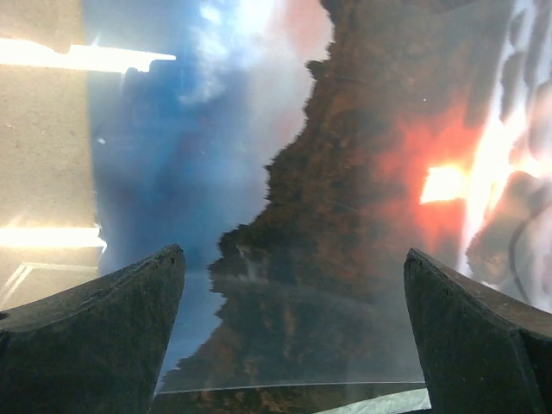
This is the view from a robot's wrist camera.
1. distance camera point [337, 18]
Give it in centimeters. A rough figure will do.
17
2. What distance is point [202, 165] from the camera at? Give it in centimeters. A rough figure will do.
17
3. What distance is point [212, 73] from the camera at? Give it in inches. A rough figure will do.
6
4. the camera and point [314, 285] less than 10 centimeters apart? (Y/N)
N.
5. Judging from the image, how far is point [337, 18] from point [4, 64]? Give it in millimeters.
135
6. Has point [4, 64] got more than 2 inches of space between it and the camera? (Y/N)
Y.
